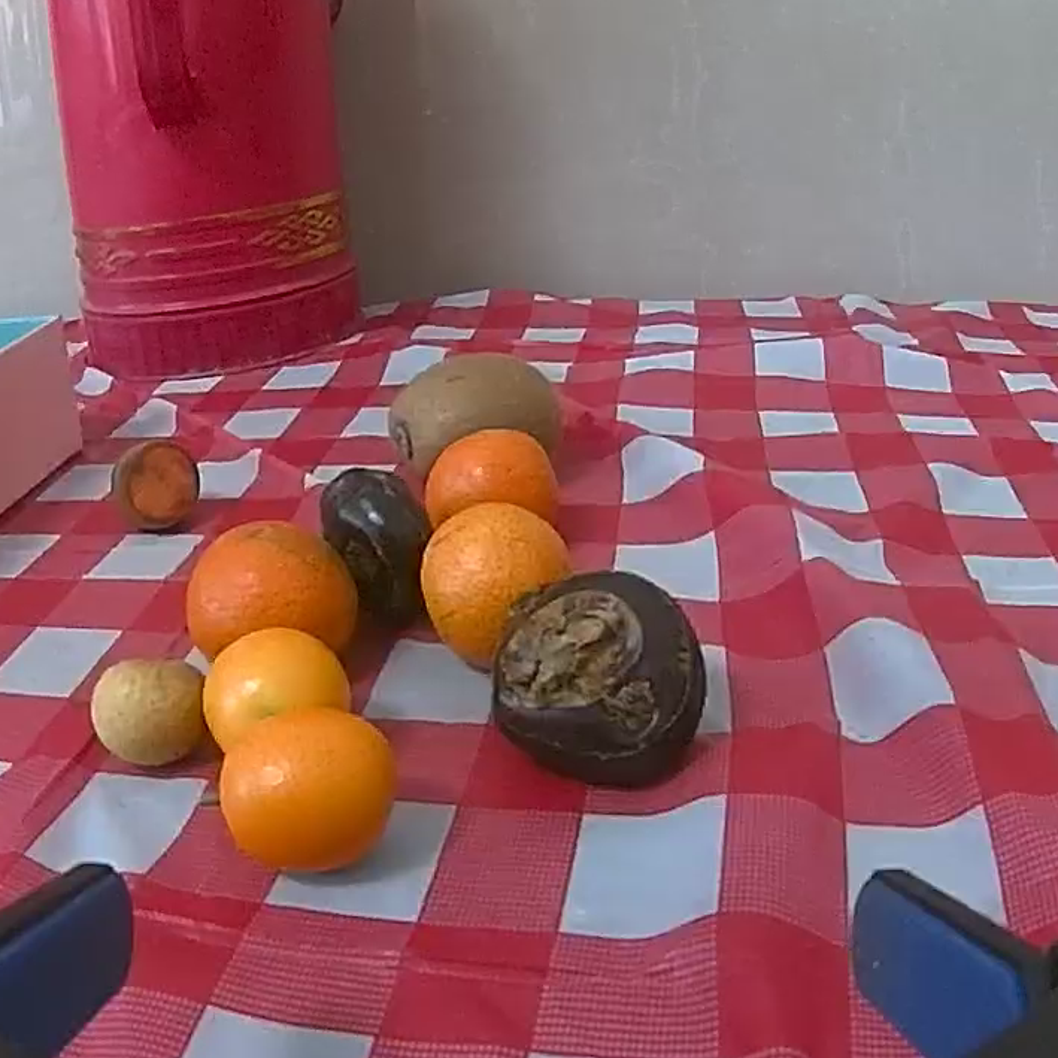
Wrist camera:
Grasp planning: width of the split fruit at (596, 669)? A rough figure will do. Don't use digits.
Four centimetres
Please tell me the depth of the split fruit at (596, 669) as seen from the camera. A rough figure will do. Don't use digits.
Twenty-two centimetres
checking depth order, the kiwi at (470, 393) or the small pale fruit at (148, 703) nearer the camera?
The small pale fruit
